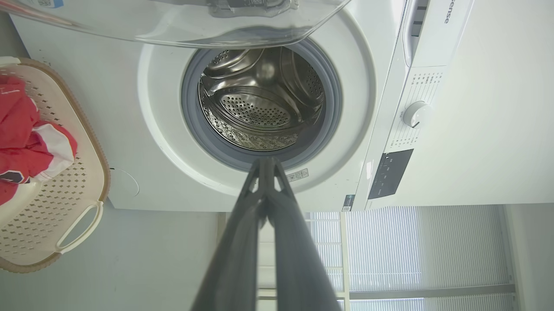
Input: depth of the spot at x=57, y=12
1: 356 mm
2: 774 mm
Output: 1
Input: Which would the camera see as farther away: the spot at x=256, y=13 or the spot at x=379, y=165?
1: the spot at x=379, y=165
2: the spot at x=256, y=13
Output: 1
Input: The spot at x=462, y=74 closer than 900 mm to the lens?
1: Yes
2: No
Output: 1
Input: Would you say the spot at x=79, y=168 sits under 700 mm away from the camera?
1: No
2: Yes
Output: 2
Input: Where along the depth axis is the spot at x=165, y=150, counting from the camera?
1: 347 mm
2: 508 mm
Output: 2
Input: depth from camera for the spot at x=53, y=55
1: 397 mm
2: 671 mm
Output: 1
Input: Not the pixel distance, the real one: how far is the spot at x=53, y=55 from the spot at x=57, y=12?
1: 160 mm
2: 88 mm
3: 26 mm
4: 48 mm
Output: 2
